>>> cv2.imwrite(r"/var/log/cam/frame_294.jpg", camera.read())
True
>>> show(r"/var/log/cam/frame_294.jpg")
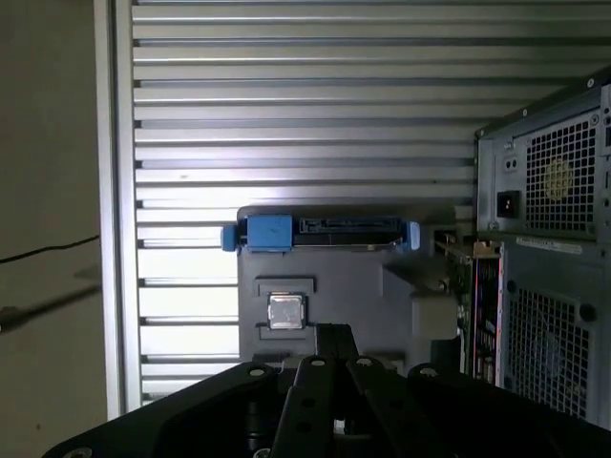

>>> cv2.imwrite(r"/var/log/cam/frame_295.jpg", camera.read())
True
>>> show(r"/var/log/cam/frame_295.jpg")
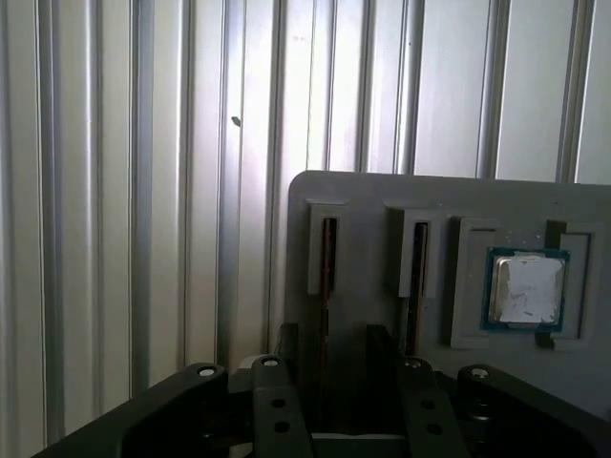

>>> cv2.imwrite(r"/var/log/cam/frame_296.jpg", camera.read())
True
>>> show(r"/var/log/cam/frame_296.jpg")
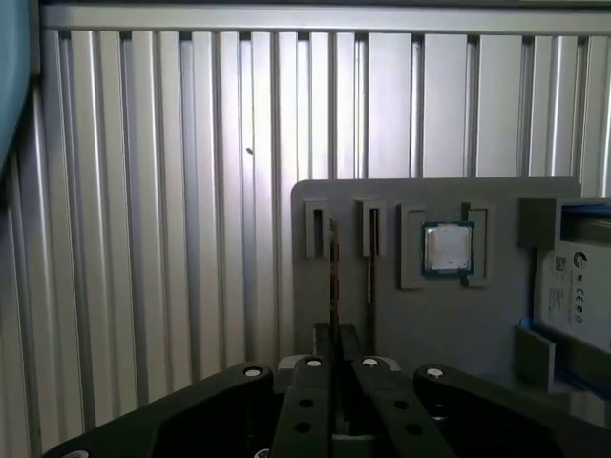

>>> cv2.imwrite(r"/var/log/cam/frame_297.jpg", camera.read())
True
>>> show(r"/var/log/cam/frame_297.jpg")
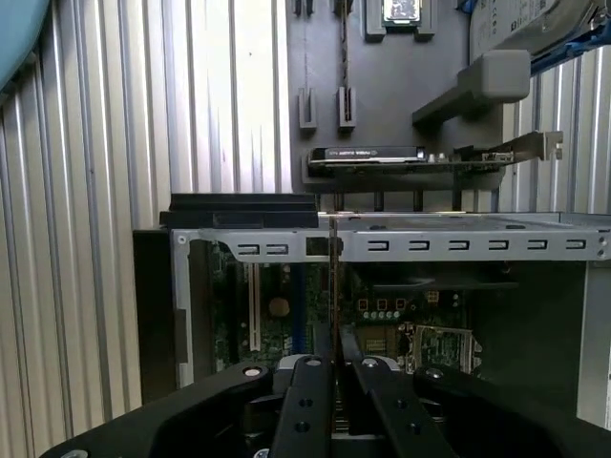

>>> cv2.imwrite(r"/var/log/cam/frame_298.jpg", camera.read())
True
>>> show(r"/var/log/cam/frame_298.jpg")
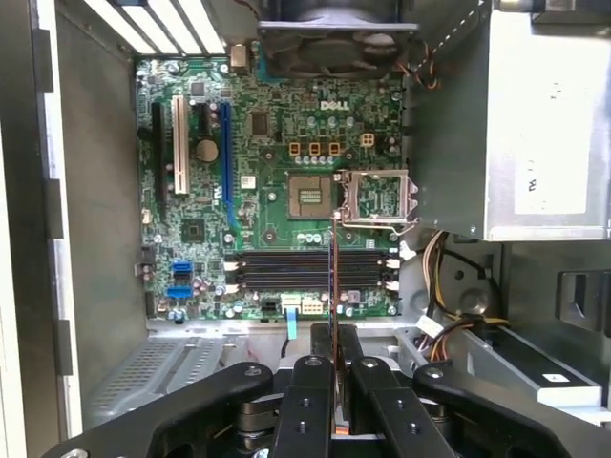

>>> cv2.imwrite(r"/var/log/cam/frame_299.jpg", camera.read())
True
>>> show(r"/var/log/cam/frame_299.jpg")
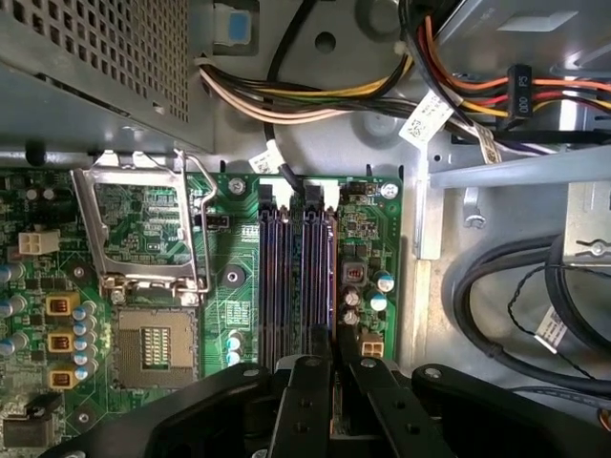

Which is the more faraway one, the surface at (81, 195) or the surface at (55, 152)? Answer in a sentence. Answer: That's the surface at (55, 152).
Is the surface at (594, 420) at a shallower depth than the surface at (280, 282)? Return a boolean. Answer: False
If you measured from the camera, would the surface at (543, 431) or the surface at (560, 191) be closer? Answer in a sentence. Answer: The surface at (543, 431) is the nearer one.
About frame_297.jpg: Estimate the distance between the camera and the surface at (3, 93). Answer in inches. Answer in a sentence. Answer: I'd estimate 13.0 inches.
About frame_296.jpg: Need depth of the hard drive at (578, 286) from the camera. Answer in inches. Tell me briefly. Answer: 8.8 inches, roughly.
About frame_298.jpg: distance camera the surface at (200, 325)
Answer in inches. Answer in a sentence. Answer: I'd estimate 14.8 inches.
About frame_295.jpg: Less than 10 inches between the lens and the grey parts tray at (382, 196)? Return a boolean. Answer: True
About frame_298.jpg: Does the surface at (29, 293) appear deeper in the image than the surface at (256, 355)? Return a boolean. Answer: False
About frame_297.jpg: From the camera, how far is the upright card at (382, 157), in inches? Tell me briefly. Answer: About 11.2 inches from the camera.
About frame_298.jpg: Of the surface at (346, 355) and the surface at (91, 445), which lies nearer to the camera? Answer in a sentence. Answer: That would be the surface at (91, 445).
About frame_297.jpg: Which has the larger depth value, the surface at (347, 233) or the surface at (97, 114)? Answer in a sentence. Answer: The surface at (97, 114) is further away.
